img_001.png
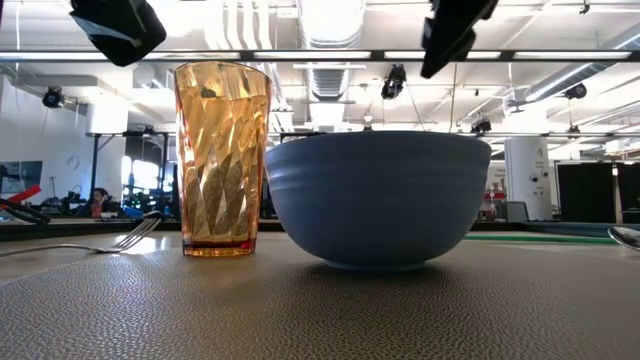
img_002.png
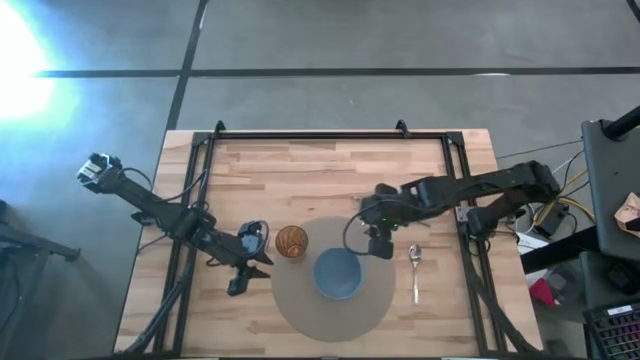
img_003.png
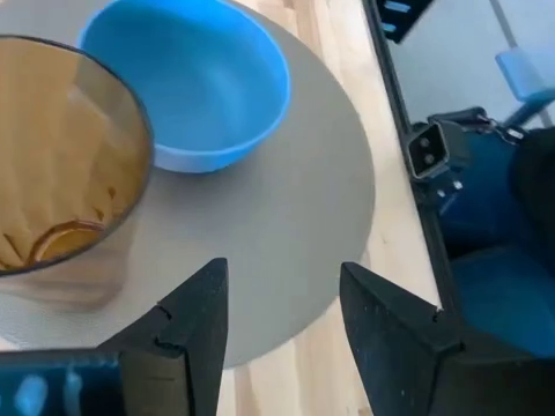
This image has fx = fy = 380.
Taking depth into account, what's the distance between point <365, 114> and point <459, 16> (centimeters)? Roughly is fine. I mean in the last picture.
approximately 222 centimetres

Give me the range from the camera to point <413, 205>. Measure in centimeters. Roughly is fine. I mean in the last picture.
approximately 37 centimetres

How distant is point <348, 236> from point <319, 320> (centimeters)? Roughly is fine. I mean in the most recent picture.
approximately 8 centimetres

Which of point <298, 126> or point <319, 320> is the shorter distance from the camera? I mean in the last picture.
point <319, 320>

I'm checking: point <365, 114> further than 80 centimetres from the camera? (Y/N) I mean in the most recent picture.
N

